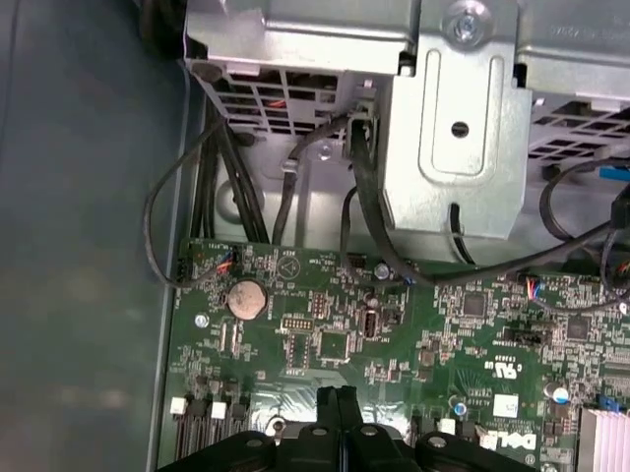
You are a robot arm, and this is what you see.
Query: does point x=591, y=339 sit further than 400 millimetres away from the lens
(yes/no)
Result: no
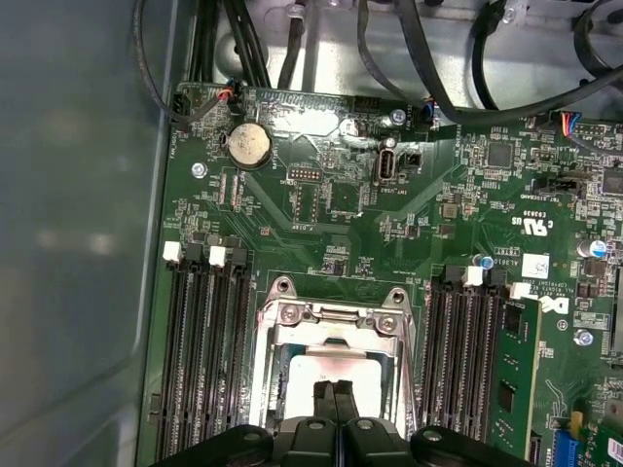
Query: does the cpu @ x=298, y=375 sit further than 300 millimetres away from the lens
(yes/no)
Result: no
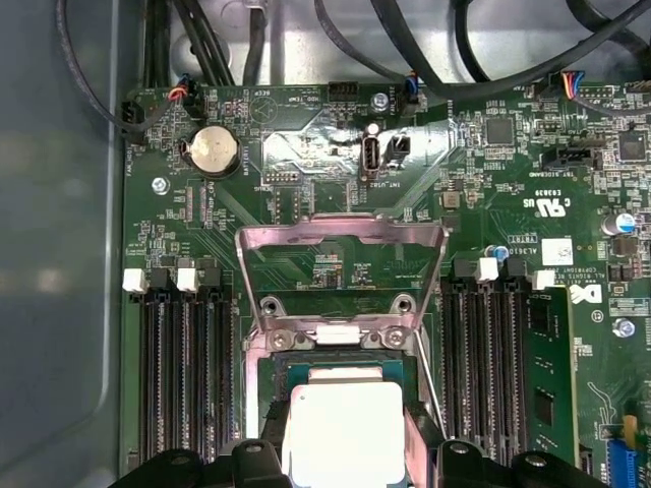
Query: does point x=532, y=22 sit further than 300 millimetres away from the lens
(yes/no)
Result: no
